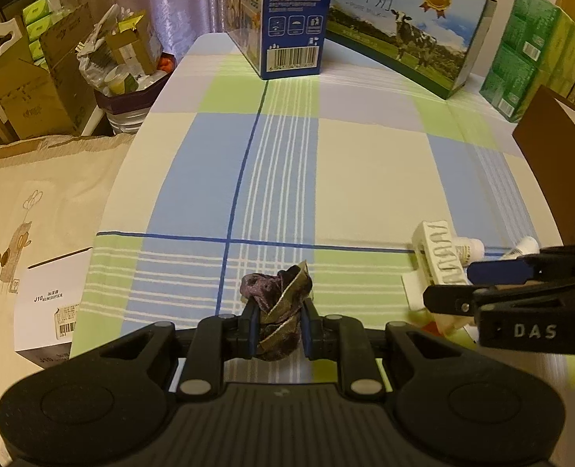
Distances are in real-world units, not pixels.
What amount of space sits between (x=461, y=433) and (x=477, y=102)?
57.4cm

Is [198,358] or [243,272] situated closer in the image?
[198,358]

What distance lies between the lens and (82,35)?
2.046 feet

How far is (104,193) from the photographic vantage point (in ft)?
1.933

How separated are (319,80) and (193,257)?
1.025 feet

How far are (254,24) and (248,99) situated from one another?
113 millimetres

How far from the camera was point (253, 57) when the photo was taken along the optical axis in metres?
0.368

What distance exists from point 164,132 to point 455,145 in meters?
0.372

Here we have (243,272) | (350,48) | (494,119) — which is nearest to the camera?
(243,272)

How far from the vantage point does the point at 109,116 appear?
79.8 cm

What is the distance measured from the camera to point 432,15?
311mm

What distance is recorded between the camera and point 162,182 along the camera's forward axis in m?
0.268

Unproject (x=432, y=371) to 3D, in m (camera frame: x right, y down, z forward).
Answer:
(0.037, 0.035, 0.062)

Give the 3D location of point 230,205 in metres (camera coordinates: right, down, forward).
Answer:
(-0.051, -0.025, 0.260)

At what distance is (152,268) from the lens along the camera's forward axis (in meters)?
0.222

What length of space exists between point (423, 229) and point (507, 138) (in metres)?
0.346

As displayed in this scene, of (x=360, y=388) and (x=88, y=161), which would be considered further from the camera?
(x=88, y=161)

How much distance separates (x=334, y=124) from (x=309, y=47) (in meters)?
0.132

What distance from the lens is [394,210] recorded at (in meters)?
0.271

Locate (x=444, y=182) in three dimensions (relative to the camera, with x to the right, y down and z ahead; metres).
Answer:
(0.181, -0.058, 0.298)

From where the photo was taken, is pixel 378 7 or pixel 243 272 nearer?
pixel 243 272

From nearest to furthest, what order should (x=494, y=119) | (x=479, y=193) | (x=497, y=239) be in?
(x=497, y=239)
(x=479, y=193)
(x=494, y=119)

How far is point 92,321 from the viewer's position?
0.191 metres
